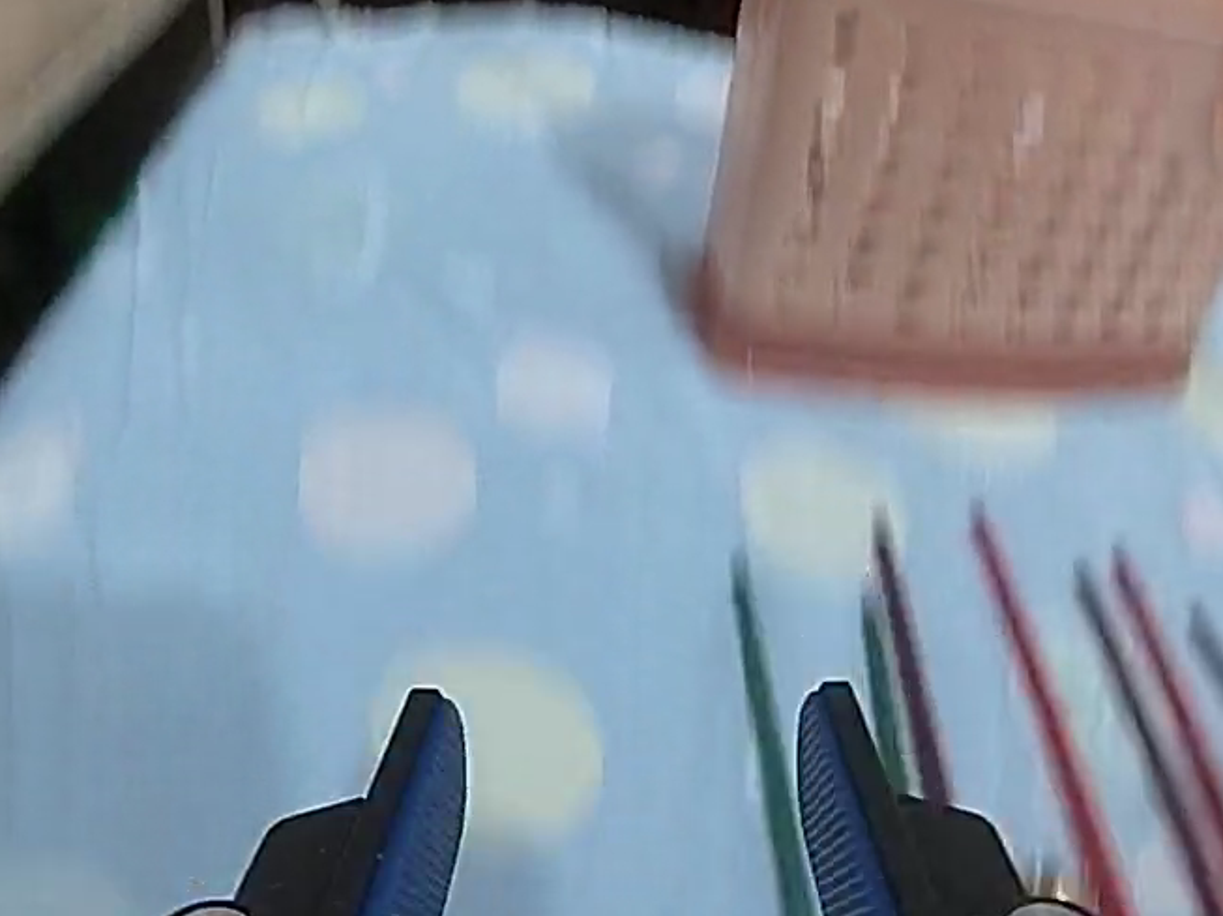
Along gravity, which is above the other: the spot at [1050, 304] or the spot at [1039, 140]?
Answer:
spot at [1039, 140]
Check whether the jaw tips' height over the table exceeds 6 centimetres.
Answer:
Yep.
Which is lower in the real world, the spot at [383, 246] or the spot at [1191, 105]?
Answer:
spot at [383, 246]
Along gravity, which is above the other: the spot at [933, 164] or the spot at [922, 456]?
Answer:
spot at [933, 164]
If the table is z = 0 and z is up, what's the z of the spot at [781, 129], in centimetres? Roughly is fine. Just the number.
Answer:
8
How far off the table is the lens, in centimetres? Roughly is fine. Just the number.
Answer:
24
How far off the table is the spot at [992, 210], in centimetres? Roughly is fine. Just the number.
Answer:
7
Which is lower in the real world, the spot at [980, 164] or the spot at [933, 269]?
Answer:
spot at [933, 269]
